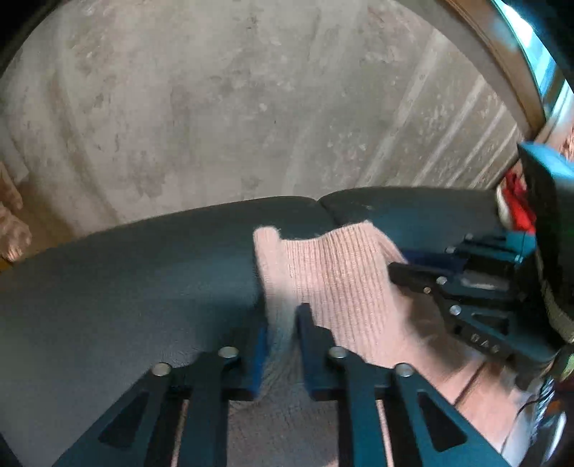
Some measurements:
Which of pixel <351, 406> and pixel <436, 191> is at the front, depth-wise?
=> pixel <351, 406>
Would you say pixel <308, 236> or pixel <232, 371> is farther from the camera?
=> pixel <308, 236>
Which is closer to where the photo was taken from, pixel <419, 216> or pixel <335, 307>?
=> pixel <335, 307>
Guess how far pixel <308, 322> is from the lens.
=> 0.107 metres
